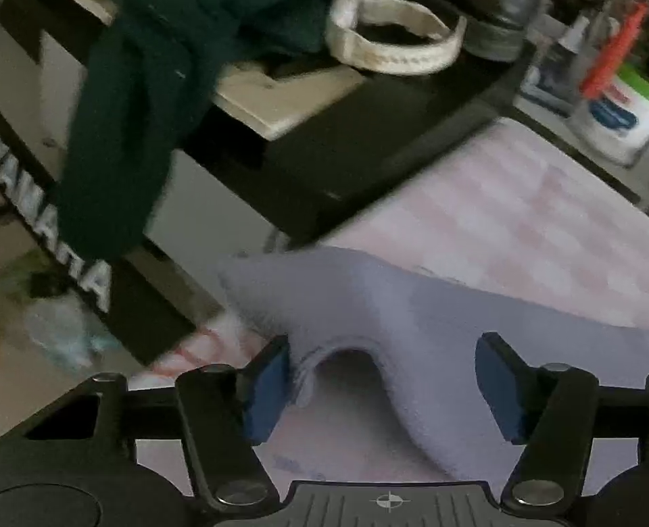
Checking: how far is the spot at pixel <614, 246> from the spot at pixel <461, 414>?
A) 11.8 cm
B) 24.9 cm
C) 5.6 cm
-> B) 24.9 cm
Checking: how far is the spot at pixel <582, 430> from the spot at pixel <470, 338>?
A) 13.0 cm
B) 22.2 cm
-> A) 13.0 cm
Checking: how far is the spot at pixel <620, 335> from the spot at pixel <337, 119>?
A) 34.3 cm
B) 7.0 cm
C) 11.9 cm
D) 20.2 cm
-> D) 20.2 cm
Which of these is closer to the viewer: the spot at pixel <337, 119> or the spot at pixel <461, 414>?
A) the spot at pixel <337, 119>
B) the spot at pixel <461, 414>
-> B) the spot at pixel <461, 414>
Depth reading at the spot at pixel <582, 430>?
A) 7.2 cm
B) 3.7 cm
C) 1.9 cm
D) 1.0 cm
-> A) 7.2 cm
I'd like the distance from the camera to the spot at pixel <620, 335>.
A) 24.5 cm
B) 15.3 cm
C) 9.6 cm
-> A) 24.5 cm
